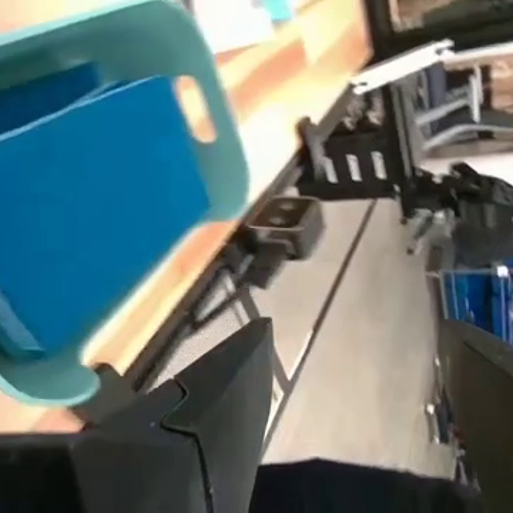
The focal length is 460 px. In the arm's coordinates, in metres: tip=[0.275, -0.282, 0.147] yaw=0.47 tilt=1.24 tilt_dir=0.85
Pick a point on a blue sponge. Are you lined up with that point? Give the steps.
Blue sponge: at (49, 201)
Where the gripper would land if it went straight down: (27, 321)
Offset right in the image ≈ 0.007 m
Offset up in the image ≈ 0.040 m
Image right, in the arm's axes = (cos(yaw), sin(yaw)) = (cos(0.47), sin(0.47)) = (0.892, 0.453)
Image up, in the arm's axes = (-sin(yaw), cos(yaw)) = (-0.453, 0.892)
Move = offset right * image right + offset up * image up = 0.007 * (0.892, 0.453) + 0.040 * (-0.453, 0.892) = (-0.012, 0.039) m
New position = tip + move = (0.275, -0.282) + (-0.012, 0.039) = (0.263, -0.243) m
Length of the move = sqrt((-0.012)^2 + 0.039^2) = 0.041 m
Lined up (within 0.02 m)? 0.041 >= 0.02, so no
